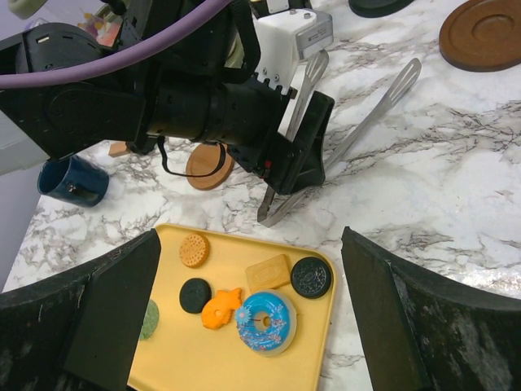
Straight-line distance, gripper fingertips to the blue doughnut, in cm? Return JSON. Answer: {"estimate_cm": 22.2}
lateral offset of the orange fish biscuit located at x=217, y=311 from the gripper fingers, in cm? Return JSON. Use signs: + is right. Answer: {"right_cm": -4.9}
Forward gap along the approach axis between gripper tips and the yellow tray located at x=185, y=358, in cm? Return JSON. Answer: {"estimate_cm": 2.4}
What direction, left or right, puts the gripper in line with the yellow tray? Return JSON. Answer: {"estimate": "left"}
